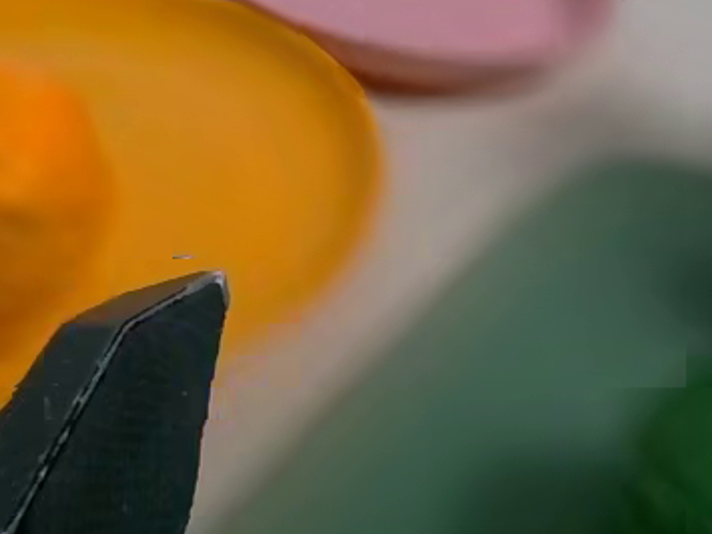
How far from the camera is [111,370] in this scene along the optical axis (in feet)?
0.238

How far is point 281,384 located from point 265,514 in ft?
0.116

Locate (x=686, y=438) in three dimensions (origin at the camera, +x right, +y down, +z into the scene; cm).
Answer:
(5.6, 2.9, 13.1)

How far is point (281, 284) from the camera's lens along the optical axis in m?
0.208

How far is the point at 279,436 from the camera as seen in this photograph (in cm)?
18.1

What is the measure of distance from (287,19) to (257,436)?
167mm

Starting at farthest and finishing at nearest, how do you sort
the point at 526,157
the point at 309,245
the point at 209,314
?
the point at 526,157 → the point at 309,245 → the point at 209,314

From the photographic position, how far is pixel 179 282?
0.098 m

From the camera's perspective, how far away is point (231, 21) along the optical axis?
0.293 meters

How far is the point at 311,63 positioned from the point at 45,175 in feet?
0.410

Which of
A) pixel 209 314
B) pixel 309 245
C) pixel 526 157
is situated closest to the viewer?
pixel 209 314

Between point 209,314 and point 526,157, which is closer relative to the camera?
point 209,314

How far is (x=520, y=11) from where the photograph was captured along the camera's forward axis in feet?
1.195

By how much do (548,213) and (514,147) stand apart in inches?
1.57

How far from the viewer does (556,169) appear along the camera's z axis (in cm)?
27.4

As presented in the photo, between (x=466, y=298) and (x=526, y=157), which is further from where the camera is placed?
(x=526, y=157)

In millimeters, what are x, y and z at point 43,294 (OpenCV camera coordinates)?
(-71, 6, 187)

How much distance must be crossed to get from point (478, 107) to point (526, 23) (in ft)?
0.264

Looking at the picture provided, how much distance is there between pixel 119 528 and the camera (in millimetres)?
72

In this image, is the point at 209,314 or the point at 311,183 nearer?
the point at 209,314

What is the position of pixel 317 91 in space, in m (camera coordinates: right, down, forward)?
(-0.013, -0.060, 0.270)

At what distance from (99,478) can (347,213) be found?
159 millimetres

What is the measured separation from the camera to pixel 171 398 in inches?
3.35
